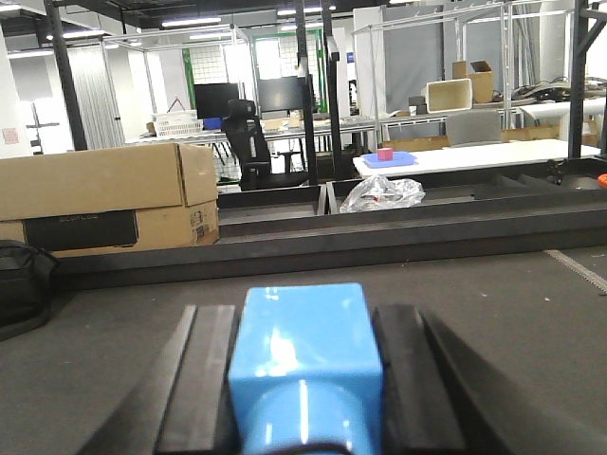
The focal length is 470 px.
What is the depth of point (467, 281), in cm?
84.0
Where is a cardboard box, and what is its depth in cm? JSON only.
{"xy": [139, 198], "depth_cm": 95.7}
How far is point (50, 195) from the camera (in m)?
0.96
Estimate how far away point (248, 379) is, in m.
0.08
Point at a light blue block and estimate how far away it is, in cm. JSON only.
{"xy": [304, 376], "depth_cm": 8.1}
